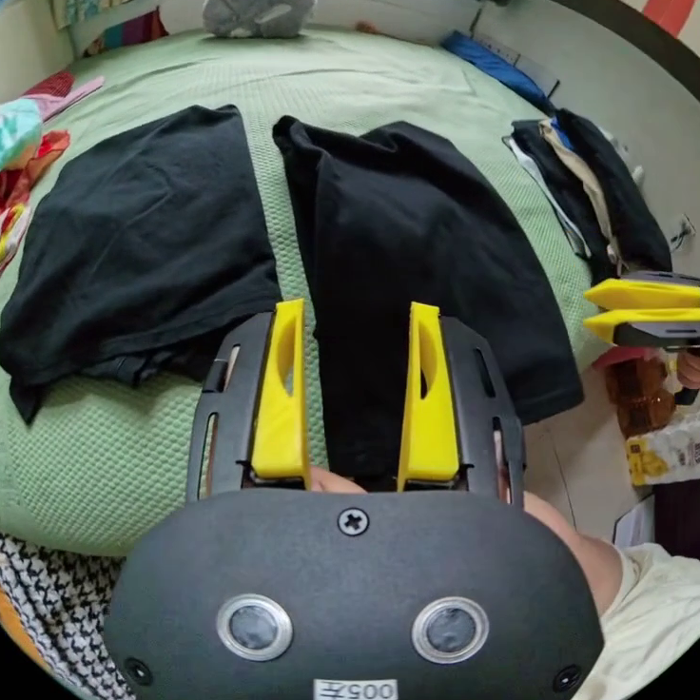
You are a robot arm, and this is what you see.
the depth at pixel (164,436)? About 17.5 cm.
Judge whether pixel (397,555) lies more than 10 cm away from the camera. No.
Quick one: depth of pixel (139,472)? About 16.3 cm.
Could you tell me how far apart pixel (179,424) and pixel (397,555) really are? About 19.6 cm.
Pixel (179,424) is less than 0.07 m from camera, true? No.
